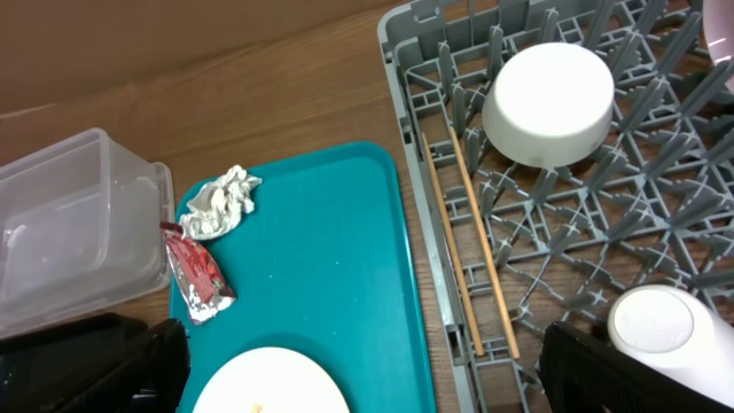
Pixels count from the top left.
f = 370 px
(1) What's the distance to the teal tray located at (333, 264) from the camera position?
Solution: About 42.9 cm.
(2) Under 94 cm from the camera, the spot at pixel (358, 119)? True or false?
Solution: True.
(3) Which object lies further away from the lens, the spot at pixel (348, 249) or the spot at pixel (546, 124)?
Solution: The spot at pixel (348, 249).
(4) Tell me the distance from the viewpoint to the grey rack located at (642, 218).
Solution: About 31.1 cm.
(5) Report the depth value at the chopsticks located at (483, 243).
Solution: About 36.5 cm.
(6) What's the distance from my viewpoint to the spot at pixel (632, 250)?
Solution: About 33.7 cm.
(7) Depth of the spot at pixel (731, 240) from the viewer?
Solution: About 31.2 cm.
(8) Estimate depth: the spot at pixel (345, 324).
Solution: About 40.2 cm.
